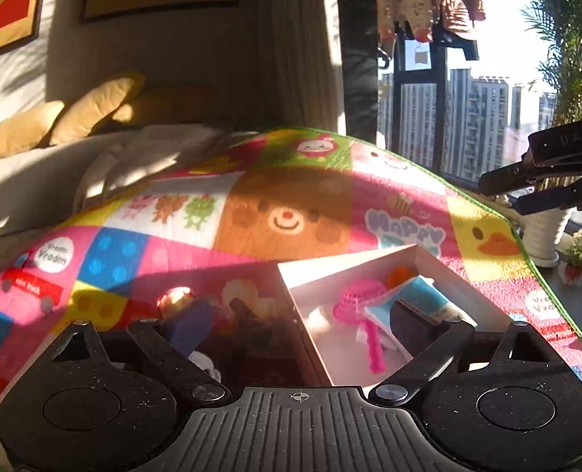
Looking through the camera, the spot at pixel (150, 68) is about 101.1 cm away.
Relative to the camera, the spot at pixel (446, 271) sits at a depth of 34.0 cm.
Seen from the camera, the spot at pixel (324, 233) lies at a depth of 45.2 cm.
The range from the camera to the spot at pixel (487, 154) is 222.2 cm.
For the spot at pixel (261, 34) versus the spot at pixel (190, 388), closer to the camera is the spot at pixel (190, 388).
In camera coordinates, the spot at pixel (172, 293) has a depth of 32.6 cm.
